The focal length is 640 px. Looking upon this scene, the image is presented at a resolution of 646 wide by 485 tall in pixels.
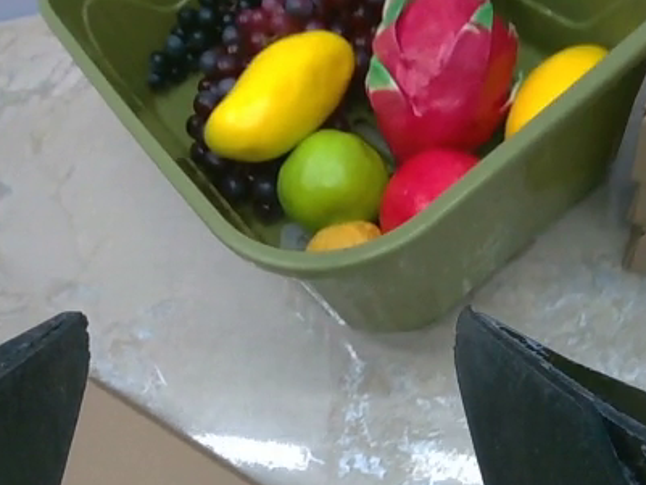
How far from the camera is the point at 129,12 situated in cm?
51.1

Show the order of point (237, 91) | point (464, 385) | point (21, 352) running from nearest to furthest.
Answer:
point (21, 352) → point (464, 385) → point (237, 91)

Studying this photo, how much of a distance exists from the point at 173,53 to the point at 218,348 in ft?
0.822

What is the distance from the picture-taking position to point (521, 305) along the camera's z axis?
0.415 m

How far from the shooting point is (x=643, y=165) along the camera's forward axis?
1.014 ft

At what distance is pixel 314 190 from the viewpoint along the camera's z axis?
1.297 feet

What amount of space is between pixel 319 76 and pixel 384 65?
0.045 m

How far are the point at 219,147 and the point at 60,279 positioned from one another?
0.718ft

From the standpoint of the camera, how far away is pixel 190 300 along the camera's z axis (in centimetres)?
48.3

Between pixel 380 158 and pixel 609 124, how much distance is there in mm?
135

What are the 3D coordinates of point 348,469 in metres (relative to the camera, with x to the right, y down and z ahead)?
(0.016, 0.142, 0.397)

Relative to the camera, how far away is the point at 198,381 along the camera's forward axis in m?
0.451

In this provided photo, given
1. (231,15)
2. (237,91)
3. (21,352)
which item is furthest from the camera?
(231,15)

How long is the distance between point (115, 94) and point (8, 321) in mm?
269

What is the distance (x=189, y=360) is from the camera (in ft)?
1.512

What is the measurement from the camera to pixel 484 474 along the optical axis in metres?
0.130

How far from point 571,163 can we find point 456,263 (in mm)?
81

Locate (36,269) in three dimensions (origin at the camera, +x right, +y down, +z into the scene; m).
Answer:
(-0.253, 0.024, 0.540)

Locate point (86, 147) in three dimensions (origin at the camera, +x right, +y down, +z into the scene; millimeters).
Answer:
(-227, -91, 591)

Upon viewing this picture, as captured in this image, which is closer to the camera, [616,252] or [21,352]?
[21,352]

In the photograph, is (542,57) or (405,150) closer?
(405,150)

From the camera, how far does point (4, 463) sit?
9.9 cm

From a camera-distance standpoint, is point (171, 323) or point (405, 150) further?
point (171, 323)
